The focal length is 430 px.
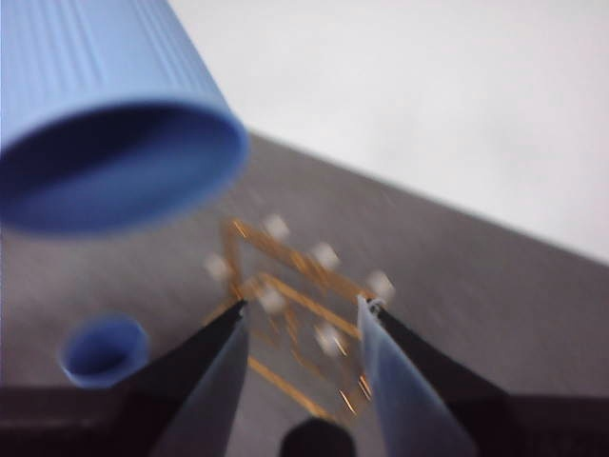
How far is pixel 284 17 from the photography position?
0.792 m

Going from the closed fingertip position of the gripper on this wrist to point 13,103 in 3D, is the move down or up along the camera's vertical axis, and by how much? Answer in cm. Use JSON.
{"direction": "up", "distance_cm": 5.4}

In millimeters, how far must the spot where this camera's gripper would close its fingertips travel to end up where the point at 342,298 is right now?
528

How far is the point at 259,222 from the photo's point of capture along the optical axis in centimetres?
77.4

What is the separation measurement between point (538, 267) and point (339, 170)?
16.30 inches

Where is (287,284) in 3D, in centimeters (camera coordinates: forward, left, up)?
(67.0, 3.8, -9.0)

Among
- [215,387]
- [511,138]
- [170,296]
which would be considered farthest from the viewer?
[511,138]

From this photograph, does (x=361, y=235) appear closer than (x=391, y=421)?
No

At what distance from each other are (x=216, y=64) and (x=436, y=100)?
1.615 feet

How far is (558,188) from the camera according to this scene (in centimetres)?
71.7

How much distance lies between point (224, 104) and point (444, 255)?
66.3 centimetres

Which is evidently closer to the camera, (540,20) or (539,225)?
(540,20)

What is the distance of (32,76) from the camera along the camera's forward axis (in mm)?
98

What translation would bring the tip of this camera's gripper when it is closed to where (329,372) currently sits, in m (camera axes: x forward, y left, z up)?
(0.431, -0.023, -0.166)

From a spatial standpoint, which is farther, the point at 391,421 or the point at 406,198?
the point at 406,198

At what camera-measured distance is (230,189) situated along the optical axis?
0.839 m

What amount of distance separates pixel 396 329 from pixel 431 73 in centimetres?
69.8

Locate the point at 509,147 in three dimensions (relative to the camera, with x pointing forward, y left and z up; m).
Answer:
(0.719, -0.329, 0.134)

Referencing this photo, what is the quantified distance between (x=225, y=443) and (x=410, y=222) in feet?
2.438

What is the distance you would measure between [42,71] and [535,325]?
0.689 m

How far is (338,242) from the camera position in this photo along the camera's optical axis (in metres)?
0.745

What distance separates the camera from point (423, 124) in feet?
2.550

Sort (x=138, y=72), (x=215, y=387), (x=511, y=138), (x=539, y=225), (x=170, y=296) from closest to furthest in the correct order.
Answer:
1. (x=215, y=387)
2. (x=138, y=72)
3. (x=170, y=296)
4. (x=511, y=138)
5. (x=539, y=225)

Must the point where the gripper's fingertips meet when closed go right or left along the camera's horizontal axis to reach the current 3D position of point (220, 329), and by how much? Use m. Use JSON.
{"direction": "left", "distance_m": 0.022}

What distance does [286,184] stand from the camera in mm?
861

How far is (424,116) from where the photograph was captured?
767 mm

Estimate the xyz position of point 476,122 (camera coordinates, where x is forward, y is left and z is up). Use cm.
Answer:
(72.4, -27.6, 17.6)
